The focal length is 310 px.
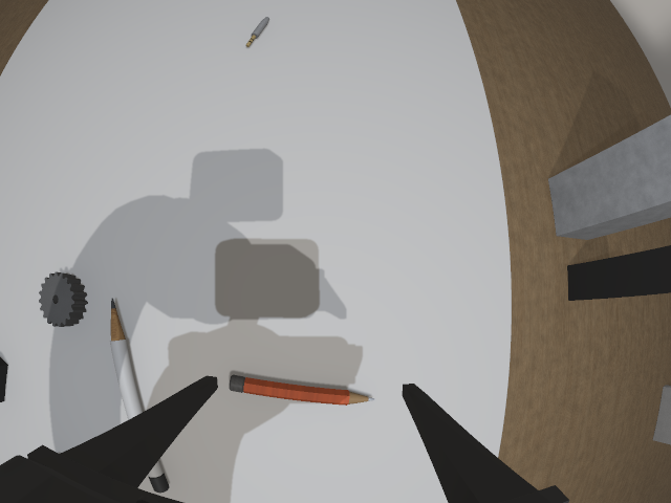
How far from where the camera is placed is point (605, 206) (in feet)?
2.89

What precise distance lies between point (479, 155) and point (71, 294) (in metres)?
0.33

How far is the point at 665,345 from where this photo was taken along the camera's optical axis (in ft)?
4.15

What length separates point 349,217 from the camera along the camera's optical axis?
209 millimetres

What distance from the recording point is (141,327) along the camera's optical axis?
0.575ft

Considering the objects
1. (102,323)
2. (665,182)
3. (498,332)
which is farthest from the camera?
(665,182)

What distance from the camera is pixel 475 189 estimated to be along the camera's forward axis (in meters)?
0.23

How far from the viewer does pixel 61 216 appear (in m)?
0.17

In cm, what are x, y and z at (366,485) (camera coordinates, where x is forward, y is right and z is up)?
(18.0, 2.2, -16.9)

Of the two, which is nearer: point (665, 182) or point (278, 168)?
point (278, 168)

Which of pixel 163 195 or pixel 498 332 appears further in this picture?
pixel 498 332

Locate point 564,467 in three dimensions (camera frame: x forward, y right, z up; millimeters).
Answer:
(1008, 1172, -1107)

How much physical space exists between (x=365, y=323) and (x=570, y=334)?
143.9 centimetres

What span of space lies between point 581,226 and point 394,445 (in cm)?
130.7

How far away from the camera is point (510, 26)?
1.41 metres

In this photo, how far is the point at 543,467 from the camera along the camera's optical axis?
99.3cm

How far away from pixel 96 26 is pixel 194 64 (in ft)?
0.54
